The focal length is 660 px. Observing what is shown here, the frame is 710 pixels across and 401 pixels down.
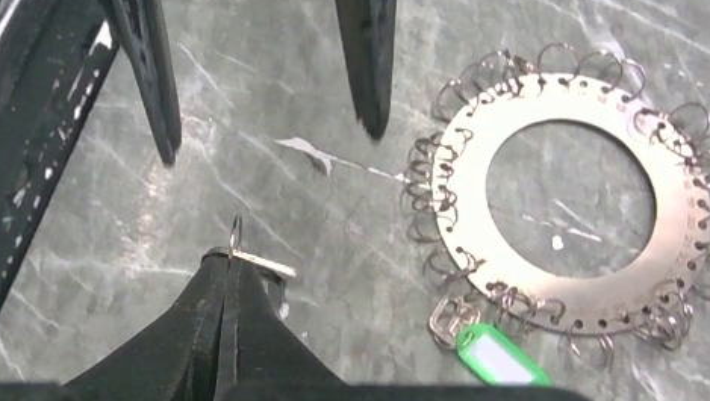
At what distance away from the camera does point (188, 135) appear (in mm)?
345

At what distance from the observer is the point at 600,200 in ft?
1.190

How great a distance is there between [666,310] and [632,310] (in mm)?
17

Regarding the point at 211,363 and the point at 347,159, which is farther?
the point at 347,159

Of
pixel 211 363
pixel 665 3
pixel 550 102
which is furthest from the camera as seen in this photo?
pixel 665 3

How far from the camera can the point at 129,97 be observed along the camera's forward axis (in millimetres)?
348

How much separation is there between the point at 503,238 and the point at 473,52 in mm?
108

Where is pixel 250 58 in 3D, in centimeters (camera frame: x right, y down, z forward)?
(-5.9, -8.0, 36.4)

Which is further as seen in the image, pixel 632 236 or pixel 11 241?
pixel 632 236

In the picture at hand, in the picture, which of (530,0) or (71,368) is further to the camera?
(530,0)

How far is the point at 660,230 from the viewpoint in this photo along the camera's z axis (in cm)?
35.8

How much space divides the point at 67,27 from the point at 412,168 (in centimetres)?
21.0

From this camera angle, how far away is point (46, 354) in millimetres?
301

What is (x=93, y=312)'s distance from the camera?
12.23 inches

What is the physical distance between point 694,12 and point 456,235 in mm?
199

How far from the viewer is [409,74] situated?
373 mm

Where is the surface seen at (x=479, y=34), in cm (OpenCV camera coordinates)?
(6.8, -9.4, 38.6)

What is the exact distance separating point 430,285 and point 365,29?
0.692 feet

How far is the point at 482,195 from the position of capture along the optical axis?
35.4 cm

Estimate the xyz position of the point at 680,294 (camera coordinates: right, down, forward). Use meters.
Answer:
(0.156, 0.046, 0.347)

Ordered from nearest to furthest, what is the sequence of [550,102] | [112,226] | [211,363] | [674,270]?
1. [211,363]
2. [112,226]
3. [674,270]
4. [550,102]

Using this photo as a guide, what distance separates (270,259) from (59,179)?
0.120 m

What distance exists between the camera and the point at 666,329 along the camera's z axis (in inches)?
13.52
